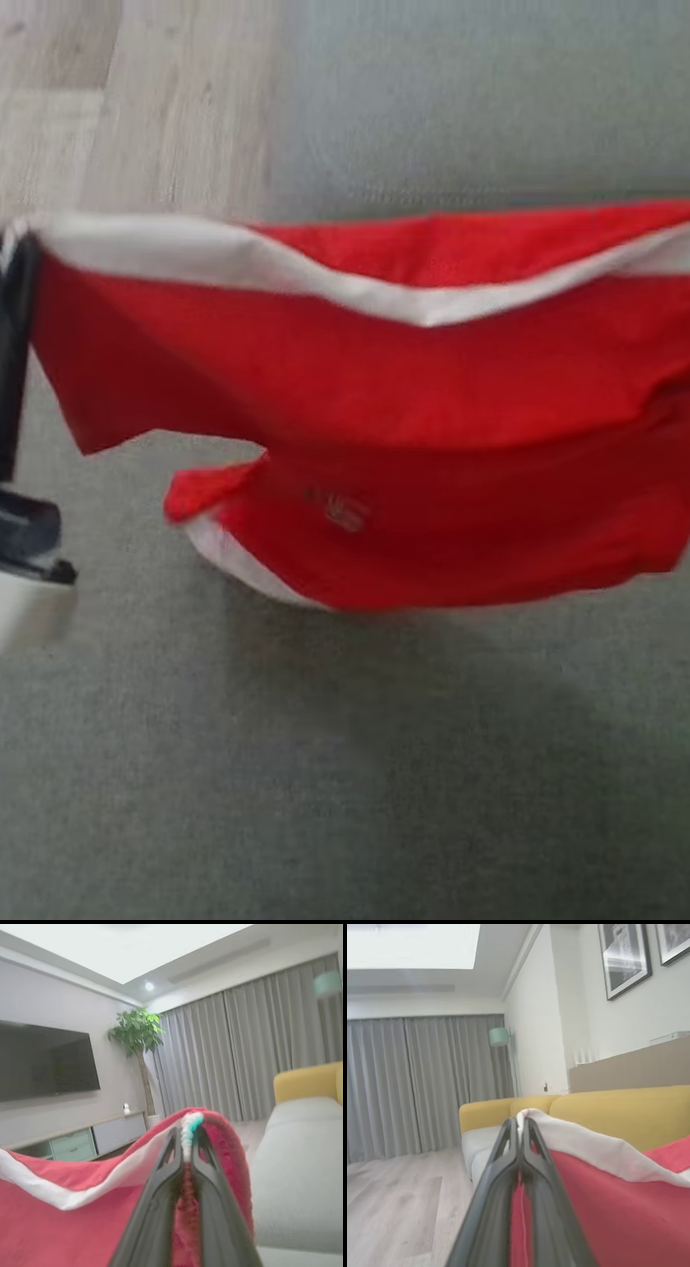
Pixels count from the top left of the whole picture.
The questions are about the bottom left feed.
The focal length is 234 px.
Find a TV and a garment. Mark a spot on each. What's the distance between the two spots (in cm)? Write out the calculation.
TV: at (35, 1056), depth ~ 228.3 cm
Garment: at (37, 1205), depth ~ 16.6 cm
Gap across the image ~ 150.9 cm
Depth gap = 228.3 - 16.6 = 211.7 cm
Straight-line distance = sqrt(gap across the image**2 + depth gap**2) = sqrt(150.9**2 + 211.7**2) = 260.0 cm
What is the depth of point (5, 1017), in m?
2.15
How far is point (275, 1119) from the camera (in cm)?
176.9
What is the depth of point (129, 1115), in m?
3.01
